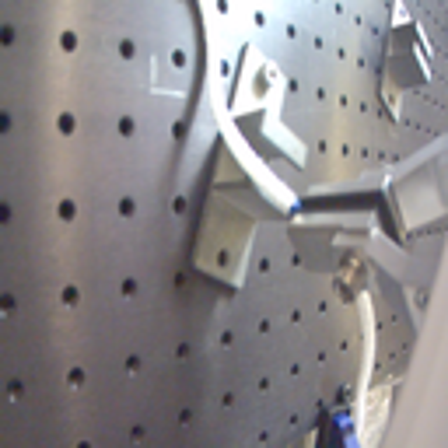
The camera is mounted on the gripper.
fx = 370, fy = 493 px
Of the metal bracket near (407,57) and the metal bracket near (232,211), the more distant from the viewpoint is the metal bracket near (407,57).
